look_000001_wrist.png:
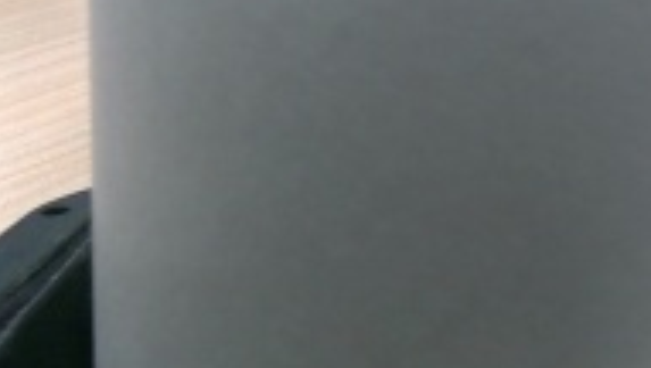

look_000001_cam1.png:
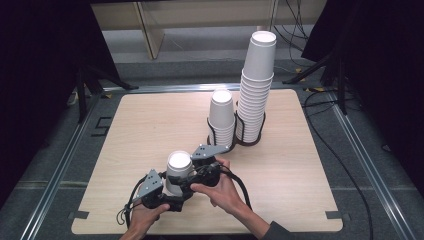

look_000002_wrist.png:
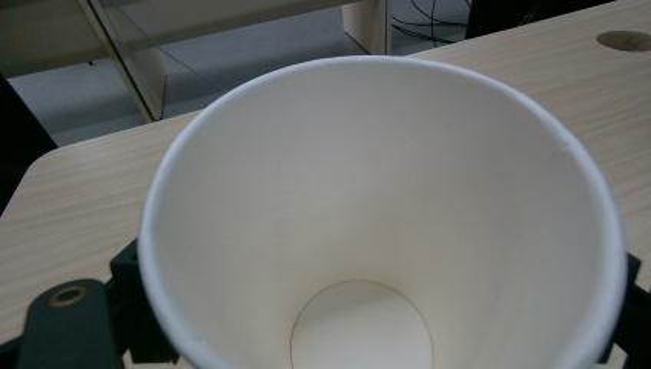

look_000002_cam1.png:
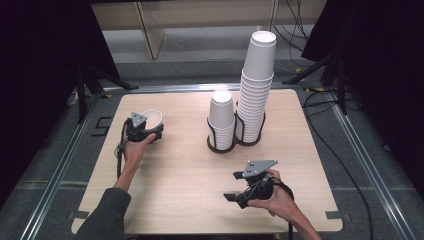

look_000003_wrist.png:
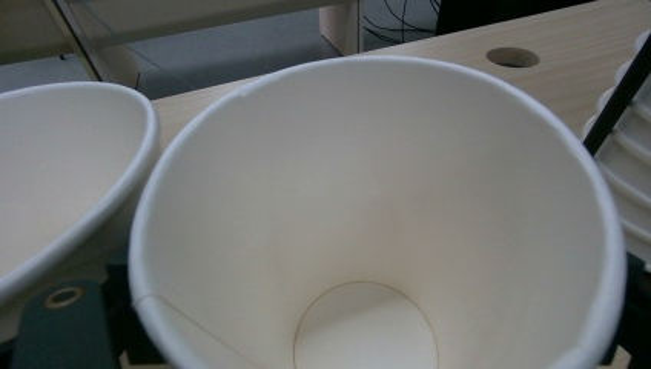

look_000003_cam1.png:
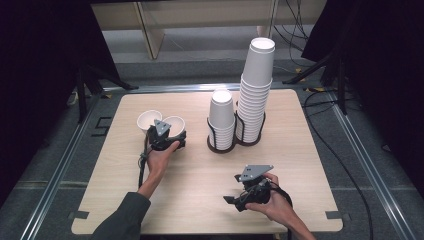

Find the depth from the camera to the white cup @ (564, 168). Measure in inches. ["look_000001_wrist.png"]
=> Approx. 1.9 in
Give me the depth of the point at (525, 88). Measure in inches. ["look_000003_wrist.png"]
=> Approx. 11.7 in
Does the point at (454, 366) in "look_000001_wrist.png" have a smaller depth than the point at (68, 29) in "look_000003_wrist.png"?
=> Yes
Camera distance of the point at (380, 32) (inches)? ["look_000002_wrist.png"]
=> Approx. 65.4 in
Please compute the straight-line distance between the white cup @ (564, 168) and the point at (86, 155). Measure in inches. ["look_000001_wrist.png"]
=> Approx. 9.1 in
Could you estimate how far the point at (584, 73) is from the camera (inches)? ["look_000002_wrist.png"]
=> Approx. 11.4 in
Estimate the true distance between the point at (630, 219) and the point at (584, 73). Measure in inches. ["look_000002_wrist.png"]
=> Approx. 6.8 in
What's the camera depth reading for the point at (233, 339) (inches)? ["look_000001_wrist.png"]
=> Approx. 2.4 in
